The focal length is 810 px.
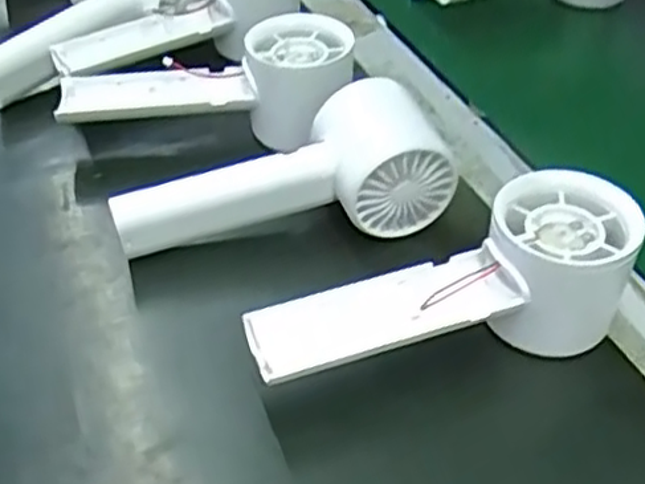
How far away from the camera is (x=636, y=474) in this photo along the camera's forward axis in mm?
302

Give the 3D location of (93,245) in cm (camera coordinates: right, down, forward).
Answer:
(-11.0, 0.2, 39.0)

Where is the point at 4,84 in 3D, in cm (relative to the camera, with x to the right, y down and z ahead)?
(-18.4, -9.1, 47.0)

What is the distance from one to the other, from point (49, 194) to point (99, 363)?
0.414 ft

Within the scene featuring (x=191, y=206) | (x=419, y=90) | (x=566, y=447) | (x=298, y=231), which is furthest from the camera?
(x=419, y=90)

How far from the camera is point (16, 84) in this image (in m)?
0.47

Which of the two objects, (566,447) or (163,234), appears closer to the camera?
(566,447)

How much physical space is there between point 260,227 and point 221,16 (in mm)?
172

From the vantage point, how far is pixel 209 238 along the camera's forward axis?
387 mm

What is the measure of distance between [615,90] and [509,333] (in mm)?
384

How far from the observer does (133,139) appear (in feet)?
1.47

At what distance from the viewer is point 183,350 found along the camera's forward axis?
343 millimetres

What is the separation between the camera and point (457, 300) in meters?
0.32

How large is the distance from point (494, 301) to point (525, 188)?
5.3 centimetres

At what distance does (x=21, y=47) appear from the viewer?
1.532ft

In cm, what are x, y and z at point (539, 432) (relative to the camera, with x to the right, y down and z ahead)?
(8.5, 7.4, 31.7)

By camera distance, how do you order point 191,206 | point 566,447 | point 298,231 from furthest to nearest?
point 298,231 → point 191,206 → point 566,447

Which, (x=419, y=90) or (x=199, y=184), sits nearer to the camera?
(x=199, y=184)

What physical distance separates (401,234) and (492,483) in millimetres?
134

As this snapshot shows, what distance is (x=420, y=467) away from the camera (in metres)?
0.31

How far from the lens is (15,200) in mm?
421

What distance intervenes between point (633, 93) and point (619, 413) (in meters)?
0.39

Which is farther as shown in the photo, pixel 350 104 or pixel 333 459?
pixel 350 104
